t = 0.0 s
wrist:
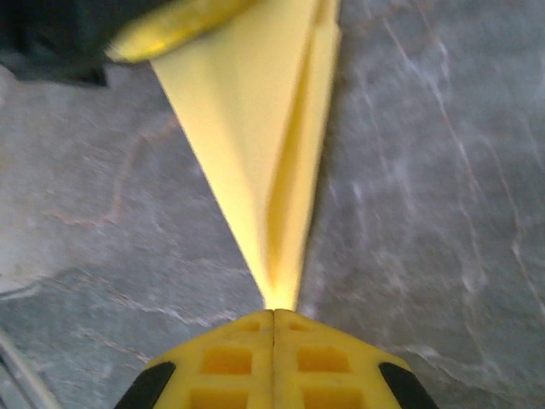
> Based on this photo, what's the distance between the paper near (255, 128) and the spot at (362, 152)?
3.5 centimetres
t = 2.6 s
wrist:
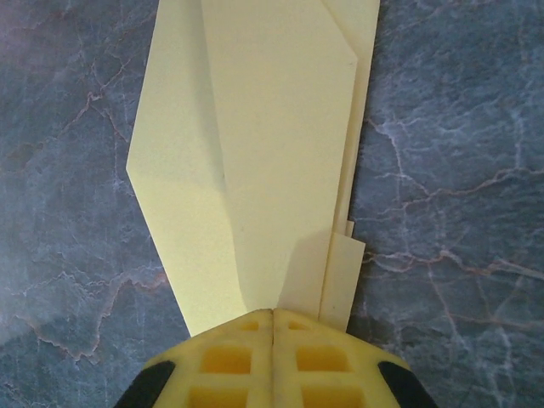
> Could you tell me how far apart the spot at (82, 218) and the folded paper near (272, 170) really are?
11.6 centimetres
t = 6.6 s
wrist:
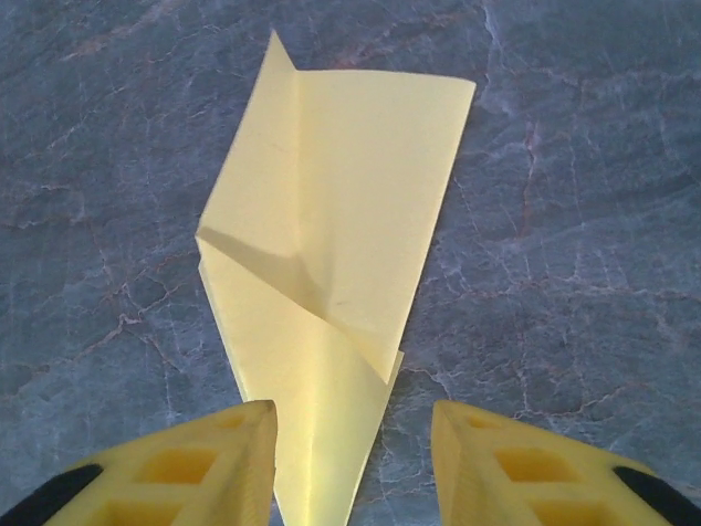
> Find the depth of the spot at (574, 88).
14.4 centimetres
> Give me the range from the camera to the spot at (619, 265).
13.2 centimetres
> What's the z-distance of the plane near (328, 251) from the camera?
17.0 centimetres
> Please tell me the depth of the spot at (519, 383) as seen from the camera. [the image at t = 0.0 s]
7.2 centimetres
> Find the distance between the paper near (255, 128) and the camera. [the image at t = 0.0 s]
10.7 centimetres
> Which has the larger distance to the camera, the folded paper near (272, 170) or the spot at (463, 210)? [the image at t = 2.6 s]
The folded paper near (272, 170)
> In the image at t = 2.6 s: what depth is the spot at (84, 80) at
17.1 centimetres
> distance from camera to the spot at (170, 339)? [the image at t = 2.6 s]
12.2 centimetres
